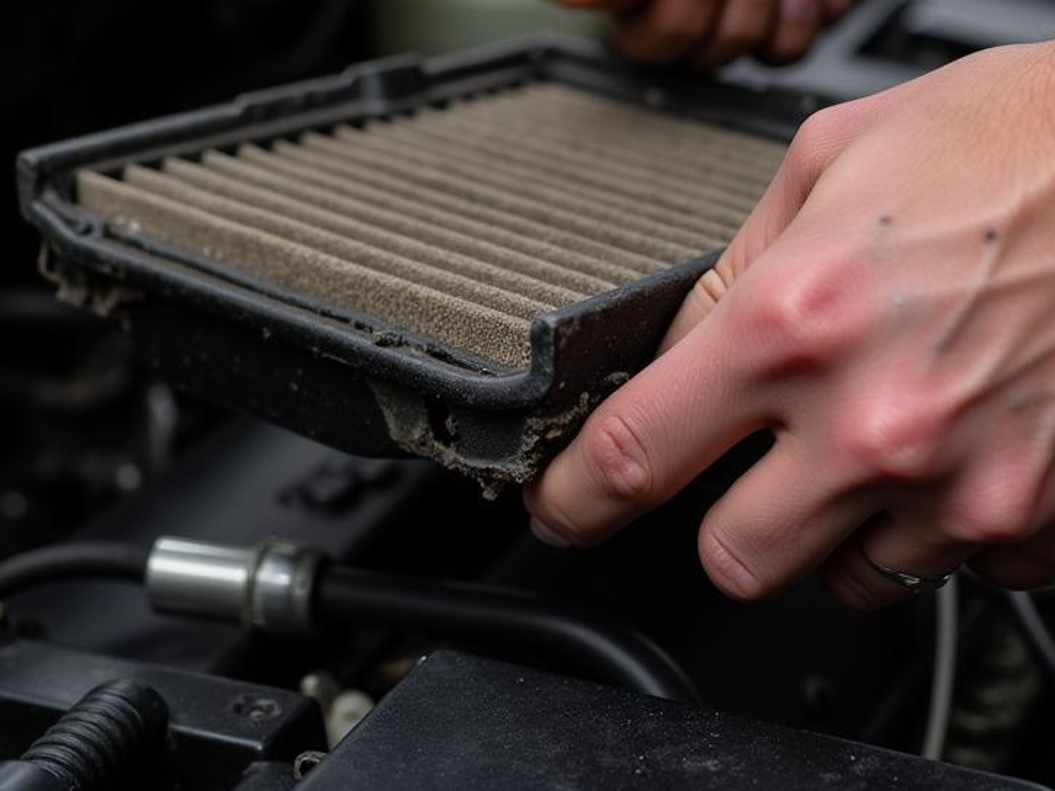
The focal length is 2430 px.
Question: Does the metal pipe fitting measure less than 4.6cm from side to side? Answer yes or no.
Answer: Yes

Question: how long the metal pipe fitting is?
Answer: 4.4cm

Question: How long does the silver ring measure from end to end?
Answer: 2.0cm

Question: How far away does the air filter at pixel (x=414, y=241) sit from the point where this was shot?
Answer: 64.8cm

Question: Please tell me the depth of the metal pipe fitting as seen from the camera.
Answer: 63.5cm

